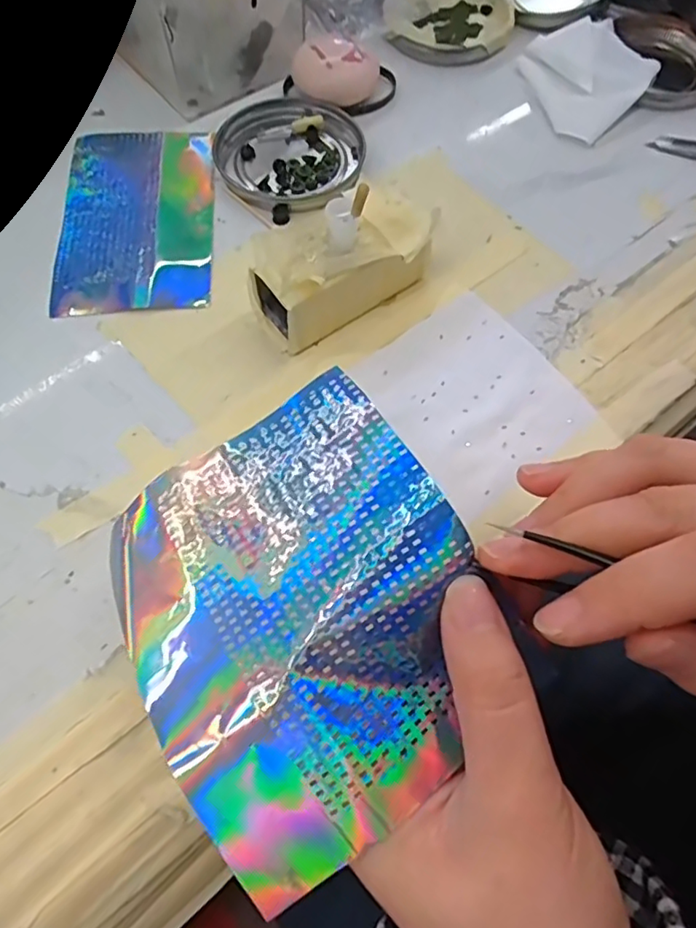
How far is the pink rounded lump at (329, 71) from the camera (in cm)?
31.9
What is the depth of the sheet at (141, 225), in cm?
28.7
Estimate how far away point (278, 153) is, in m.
0.305
